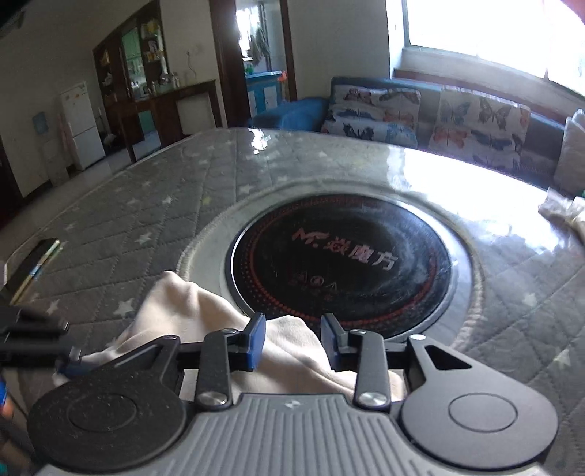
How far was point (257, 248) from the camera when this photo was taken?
0.288m

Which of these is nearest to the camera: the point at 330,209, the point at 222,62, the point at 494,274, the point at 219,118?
the point at 494,274

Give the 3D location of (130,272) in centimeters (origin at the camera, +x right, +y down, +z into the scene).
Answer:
(-18.4, 2.1, 27.1)

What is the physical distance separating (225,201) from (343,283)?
0.214 metres

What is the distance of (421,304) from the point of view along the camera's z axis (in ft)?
0.690

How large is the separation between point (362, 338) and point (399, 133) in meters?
1.638

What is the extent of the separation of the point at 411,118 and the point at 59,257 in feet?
5.887

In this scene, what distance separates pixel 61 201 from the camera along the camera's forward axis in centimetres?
244.5

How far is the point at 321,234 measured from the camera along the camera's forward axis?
295 mm

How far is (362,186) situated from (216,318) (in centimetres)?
28.3

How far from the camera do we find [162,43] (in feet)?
7.512

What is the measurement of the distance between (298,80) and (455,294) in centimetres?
219.2

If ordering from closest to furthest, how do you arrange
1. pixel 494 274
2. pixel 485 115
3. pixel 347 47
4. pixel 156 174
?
pixel 494 274, pixel 156 174, pixel 485 115, pixel 347 47

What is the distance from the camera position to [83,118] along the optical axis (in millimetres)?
2816

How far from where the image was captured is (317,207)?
1.110ft

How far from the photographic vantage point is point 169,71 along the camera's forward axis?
7.825ft

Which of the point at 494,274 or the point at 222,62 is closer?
the point at 494,274

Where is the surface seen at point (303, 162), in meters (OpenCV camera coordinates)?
(0.020, -0.159, 0.454)

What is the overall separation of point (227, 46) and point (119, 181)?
238.4cm

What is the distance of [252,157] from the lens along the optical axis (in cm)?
49.4

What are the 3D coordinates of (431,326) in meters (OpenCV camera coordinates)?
(0.112, 0.058, 0.193)

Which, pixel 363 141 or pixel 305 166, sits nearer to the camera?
pixel 305 166

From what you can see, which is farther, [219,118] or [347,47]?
[219,118]
